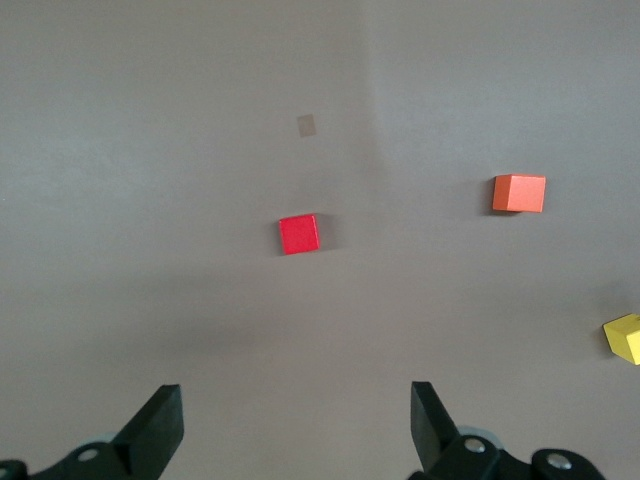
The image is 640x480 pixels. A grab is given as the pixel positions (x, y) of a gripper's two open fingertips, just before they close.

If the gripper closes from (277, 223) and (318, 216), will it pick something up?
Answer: Yes

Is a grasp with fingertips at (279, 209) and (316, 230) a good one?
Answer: No

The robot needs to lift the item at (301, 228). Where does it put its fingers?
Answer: [[276, 236], [324, 228]]

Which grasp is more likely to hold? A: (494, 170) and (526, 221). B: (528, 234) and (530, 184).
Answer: A

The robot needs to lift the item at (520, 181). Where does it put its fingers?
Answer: [[508, 221], [519, 164]]

